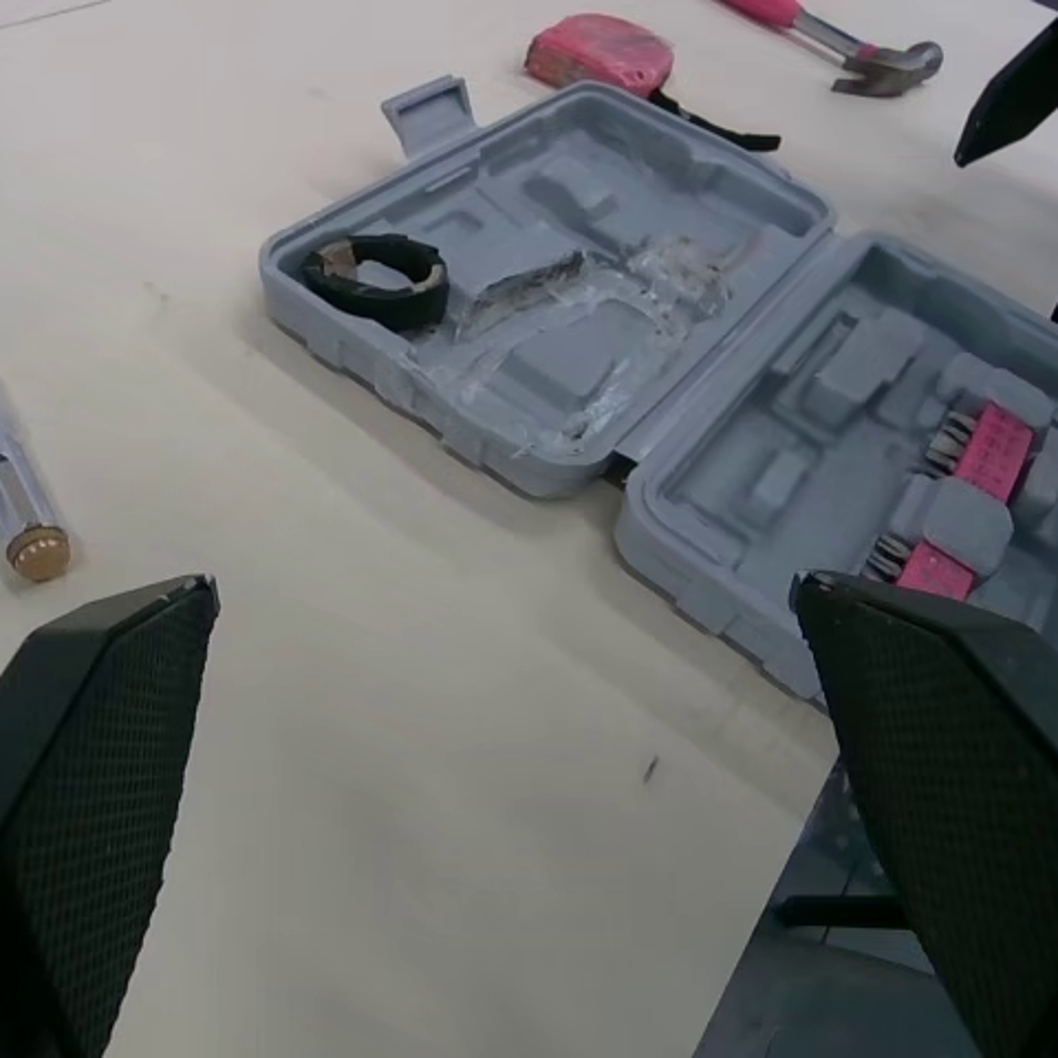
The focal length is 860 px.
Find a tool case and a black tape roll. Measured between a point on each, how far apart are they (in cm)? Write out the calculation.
Tool case: pixel (666, 318), depth: about 28.4 cm
Black tape roll: pixel (415, 307), depth: about 24.9 cm
Offset across the image: about 8.3 cm
Depth offset = 28.4 - 24.9 = 3.5 cm
Straight-line distance = sqrt(offset across the image^2 + depth offset^2) = sqrt(8.3^2 + 3.5^2) = 9.0 cm
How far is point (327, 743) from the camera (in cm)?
18.6
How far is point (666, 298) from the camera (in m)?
0.291
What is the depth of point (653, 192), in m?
0.332
